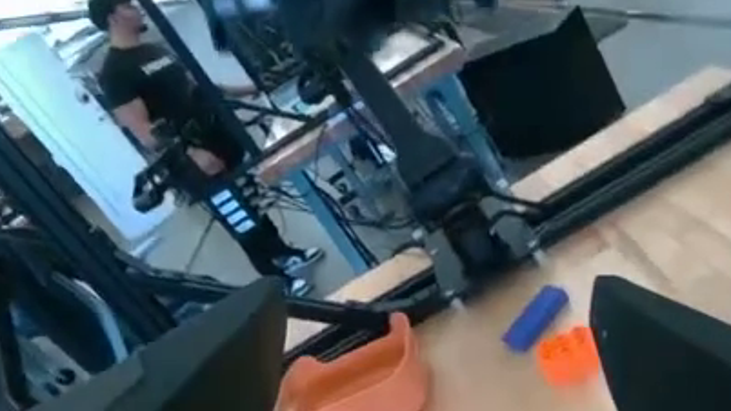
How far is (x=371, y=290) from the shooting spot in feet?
2.620

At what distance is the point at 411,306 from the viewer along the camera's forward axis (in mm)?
679

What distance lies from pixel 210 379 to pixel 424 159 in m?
0.605

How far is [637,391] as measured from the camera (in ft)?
0.294

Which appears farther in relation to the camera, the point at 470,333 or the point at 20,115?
the point at 20,115

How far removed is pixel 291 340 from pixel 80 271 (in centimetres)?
28.2

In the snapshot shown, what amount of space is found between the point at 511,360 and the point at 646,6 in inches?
151.87

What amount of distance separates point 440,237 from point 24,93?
16.147 feet

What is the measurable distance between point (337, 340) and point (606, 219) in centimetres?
34.7

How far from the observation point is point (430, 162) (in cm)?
66.2

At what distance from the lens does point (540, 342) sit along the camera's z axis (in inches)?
21.36

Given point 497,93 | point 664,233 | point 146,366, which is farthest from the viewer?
point 497,93

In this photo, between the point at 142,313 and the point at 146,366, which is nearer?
the point at 146,366

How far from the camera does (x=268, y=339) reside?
92 millimetres

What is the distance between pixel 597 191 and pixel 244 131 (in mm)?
1533

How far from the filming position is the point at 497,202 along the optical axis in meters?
0.690

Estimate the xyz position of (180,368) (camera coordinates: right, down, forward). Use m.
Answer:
(-0.021, 0.019, 0.068)

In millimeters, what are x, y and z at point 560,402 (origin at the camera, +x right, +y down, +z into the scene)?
(162, 163, 475)

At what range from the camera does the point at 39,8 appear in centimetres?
442.9

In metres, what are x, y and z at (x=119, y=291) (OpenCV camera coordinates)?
(-0.268, 0.094, 0.650)

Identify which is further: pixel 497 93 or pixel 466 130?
pixel 497 93

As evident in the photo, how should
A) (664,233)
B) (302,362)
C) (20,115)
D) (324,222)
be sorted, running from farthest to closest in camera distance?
(20,115), (324,222), (302,362), (664,233)

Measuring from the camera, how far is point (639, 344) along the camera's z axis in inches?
3.49
